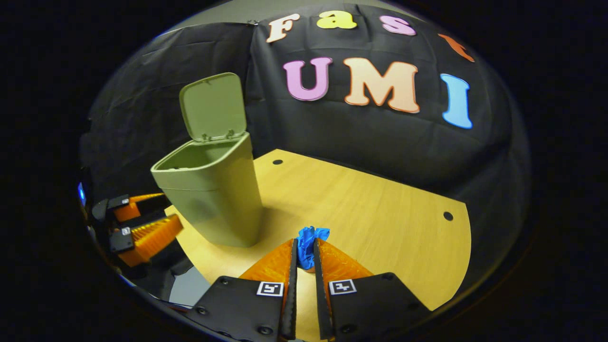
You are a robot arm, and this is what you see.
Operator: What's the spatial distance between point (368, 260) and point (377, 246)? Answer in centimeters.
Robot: Around 5.3 cm.
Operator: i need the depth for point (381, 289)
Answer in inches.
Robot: Around 2.1 in.
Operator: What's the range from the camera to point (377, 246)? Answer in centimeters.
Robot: Around 33.9 cm.
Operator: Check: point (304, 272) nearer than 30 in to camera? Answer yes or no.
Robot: Yes.
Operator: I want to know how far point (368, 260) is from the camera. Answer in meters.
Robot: Around 0.310 m.
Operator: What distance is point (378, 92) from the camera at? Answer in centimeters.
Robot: Around 50.4 cm.
